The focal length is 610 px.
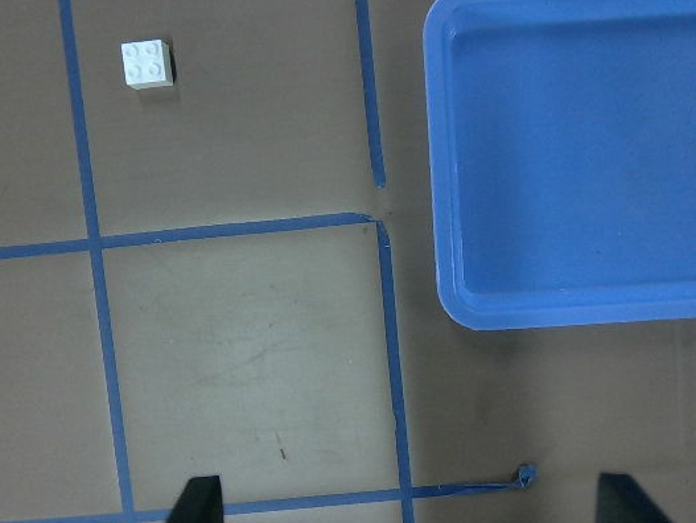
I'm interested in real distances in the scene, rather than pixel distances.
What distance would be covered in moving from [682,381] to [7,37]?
62.8 centimetres

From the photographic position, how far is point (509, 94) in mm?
491

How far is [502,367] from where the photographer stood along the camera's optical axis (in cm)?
51.2

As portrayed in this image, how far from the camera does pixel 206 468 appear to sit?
53.1 cm

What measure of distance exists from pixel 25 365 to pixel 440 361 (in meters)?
0.35

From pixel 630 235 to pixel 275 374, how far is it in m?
0.32

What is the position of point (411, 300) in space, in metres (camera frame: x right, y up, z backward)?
(0.053, -0.033, -0.510)

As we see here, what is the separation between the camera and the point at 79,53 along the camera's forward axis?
0.50 m

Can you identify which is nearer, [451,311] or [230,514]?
[451,311]

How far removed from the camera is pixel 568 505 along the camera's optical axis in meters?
0.52

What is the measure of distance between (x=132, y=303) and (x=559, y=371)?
36.4 centimetres

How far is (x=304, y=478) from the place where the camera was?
52.8cm

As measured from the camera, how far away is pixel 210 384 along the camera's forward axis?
52.4 cm

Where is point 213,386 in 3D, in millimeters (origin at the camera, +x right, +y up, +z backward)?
(-114, -106, -524)

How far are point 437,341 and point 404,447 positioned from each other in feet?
0.31

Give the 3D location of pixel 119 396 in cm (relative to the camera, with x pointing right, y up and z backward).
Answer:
(-19.5, -11.6, -52.8)

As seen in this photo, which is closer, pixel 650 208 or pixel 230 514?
pixel 650 208

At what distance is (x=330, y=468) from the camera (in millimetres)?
526

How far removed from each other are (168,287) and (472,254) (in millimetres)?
256

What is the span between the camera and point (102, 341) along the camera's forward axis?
1.722ft

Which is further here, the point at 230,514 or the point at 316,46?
the point at 230,514
